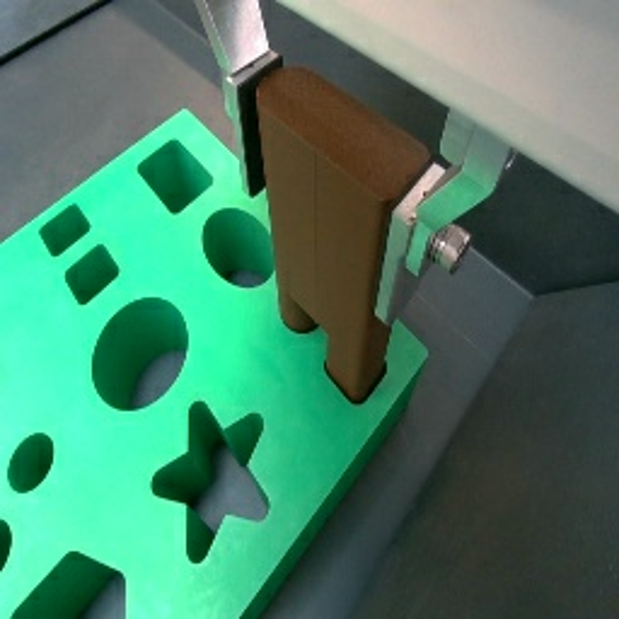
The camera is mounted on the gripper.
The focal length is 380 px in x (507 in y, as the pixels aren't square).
<question>Distance to the point at <281, 88> exceeds distance to the point at <506, 30> by how much? In millimeters, please.</question>
<answer>66 mm</answer>
<question>Tell me the distance from the viewpoint to the point at <388, 187>. In millimeters, please.</question>
<answer>106 mm</answer>
<question>Are the camera and the point at <291, 206> less than 85 mm apart?</question>
<answer>no</answer>
<question>Give me the range from the camera to the point at <436, 180>. In millimeters, please.</question>
<answer>105 mm</answer>
<question>Tell me which of the point at <175, 417> and the point at <129, 354> is more distant from the lens.</question>
<answer>the point at <129, 354></answer>
<question>What is the distance between the point at <388, 187> and the point at <436, 180>, measured point to point? In millimeters, please.</question>
<answer>14 mm</answer>
<question>distance between the point at <281, 88> and the point at <506, 30>? In millimeters, please.</question>
<answer>81 mm</answer>
